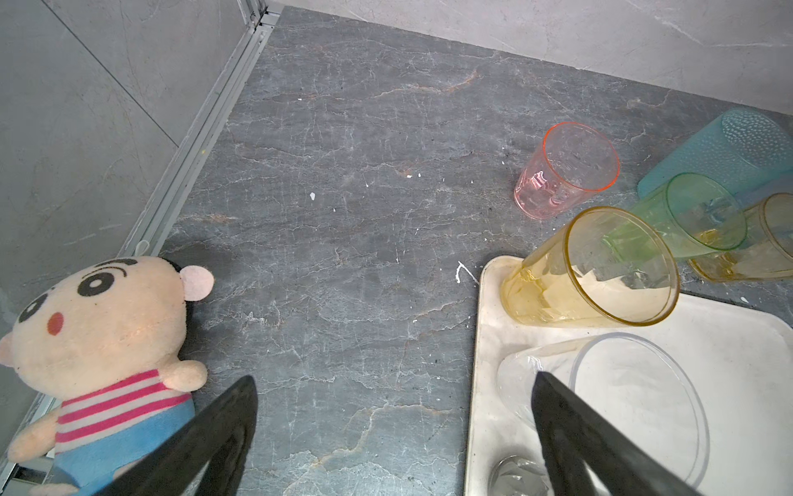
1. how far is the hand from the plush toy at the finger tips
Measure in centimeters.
25.2 centimetres
